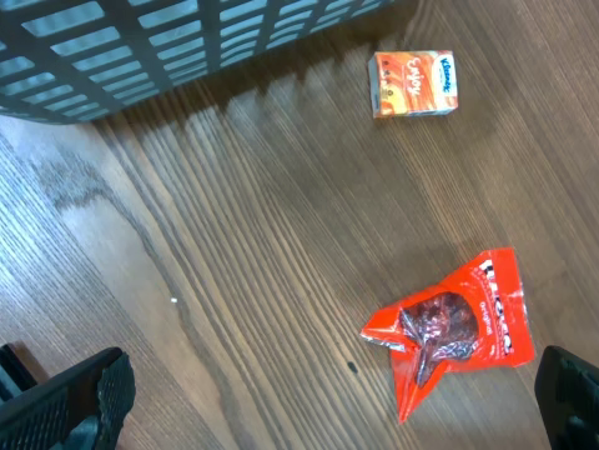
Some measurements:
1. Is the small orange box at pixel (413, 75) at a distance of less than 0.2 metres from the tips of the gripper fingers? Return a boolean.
false
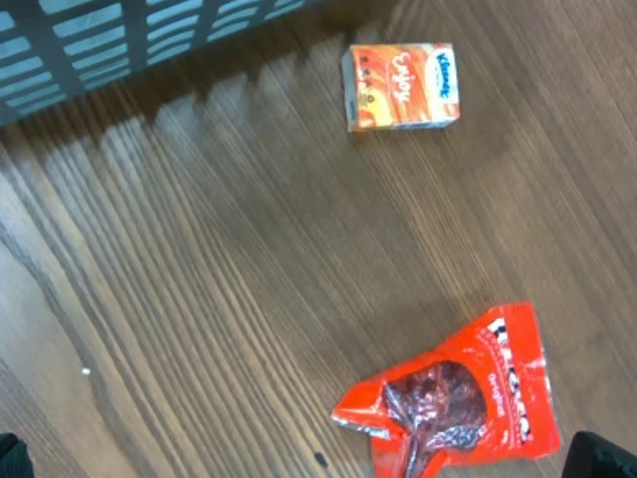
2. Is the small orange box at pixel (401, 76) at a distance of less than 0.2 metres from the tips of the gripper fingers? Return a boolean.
false
